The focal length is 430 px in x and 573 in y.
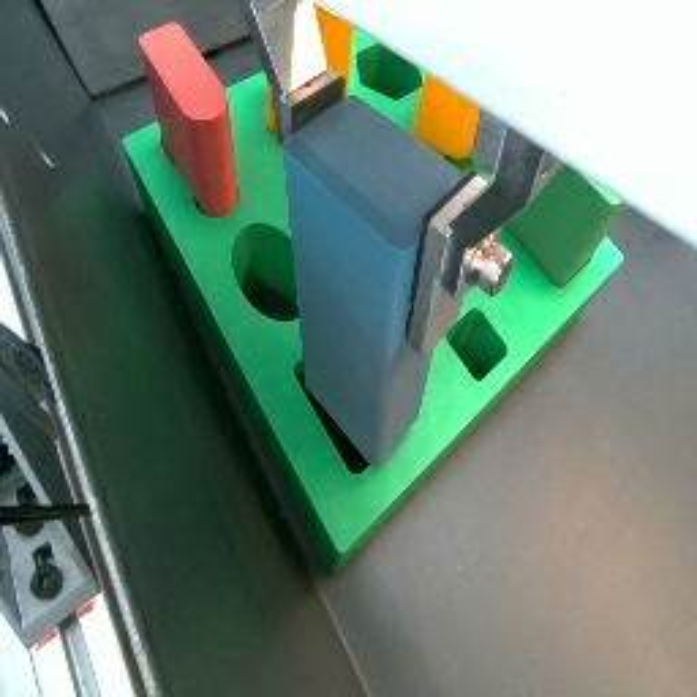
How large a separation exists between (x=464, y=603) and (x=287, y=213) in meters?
0.193

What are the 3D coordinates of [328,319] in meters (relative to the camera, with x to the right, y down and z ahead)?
(-0.005, -0.009, 0.167)

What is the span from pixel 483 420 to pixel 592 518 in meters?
0.076

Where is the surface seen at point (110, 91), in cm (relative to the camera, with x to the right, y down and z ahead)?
(-19.0, -16.1, 34.8)

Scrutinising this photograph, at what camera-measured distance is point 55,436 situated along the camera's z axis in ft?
0.831

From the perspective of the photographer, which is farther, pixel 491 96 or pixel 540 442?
pixel 540 442

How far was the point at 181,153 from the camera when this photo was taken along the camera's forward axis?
0.237 meters

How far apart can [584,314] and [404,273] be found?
0.820 ft

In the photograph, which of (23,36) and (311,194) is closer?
(311,194)

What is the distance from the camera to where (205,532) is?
5.16 inches

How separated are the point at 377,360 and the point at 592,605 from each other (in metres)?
0.183

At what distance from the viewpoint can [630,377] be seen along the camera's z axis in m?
0.295

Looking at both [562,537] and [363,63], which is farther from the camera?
[363,63]

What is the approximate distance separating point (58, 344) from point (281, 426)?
0.111m

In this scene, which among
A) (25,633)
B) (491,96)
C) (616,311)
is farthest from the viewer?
(616,311)

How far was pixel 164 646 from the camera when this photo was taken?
8.3 centimetres

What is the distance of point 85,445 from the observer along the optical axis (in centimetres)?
9.5

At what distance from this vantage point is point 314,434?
0.673 feet

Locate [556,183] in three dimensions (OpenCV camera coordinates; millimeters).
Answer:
(118, -69, 231)

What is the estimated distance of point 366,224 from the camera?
0.122 metres

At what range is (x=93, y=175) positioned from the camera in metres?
0.233

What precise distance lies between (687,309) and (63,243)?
0.403m

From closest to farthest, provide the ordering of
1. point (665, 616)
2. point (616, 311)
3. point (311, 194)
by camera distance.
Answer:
point (311, 194), point (665, 616), point (616, 311)
